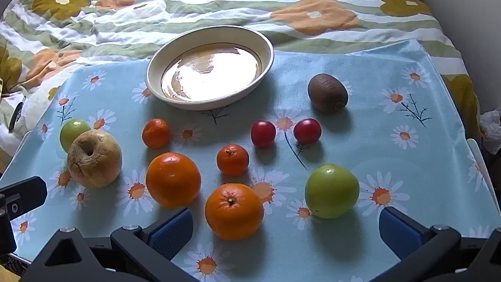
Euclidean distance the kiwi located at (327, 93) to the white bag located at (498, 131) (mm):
677
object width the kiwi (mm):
48
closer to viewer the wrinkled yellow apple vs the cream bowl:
wrinkled yellow apple
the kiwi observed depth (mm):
371
